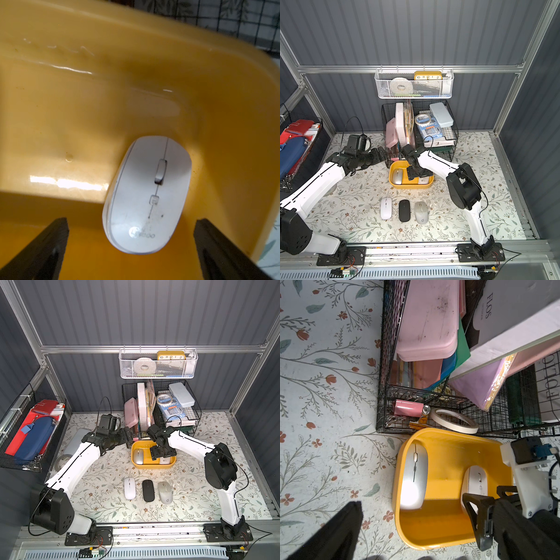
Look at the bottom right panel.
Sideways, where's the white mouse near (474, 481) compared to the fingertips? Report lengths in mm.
102 right
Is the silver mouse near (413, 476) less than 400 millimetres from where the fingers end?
yes
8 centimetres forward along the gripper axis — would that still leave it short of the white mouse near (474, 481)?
yes
